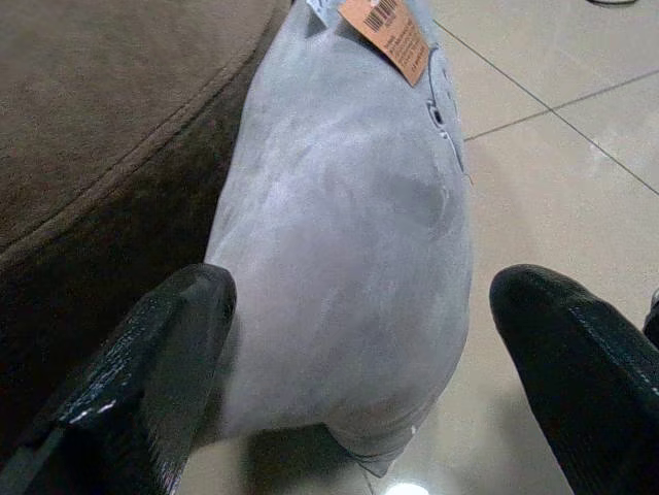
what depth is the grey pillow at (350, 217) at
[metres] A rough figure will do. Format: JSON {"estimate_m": 0.14}
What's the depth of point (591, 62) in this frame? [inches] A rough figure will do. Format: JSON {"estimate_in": 33}
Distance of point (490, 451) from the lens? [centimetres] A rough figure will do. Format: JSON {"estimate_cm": 42}
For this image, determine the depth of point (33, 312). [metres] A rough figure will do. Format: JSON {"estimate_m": 0.19}
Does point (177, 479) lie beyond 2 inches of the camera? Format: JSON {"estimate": true}
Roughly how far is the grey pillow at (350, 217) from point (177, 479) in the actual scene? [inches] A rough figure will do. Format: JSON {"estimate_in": 4}
